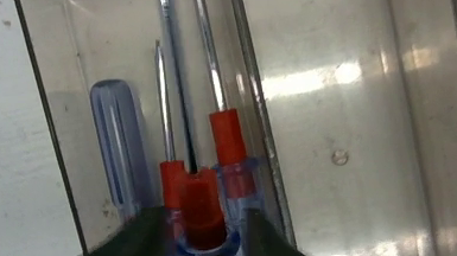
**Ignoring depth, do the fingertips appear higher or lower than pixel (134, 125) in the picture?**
Lower.

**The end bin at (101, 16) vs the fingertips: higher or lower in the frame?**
Higher.

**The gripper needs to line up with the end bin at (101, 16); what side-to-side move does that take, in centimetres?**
4.5 centimetres to the left.

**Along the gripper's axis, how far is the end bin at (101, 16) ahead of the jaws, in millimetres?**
95 millimetres.

